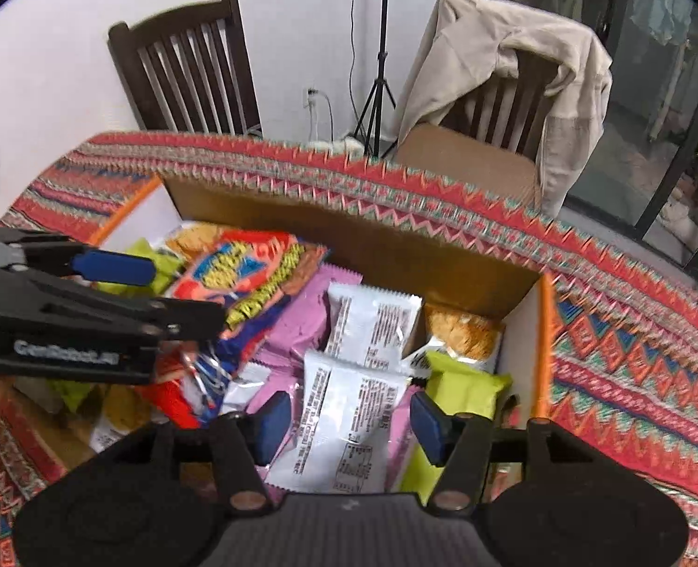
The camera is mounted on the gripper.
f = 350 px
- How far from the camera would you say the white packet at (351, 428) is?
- roughly 173 mm
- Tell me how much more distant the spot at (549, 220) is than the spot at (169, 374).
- roughly 171 mm
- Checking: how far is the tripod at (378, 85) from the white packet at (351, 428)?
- roughly 1546 mm
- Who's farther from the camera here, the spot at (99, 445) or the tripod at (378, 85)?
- the tripod at (378, 85)
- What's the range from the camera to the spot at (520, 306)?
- roughly 216 mm
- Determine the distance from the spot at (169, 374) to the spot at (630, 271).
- roughly 437 mm
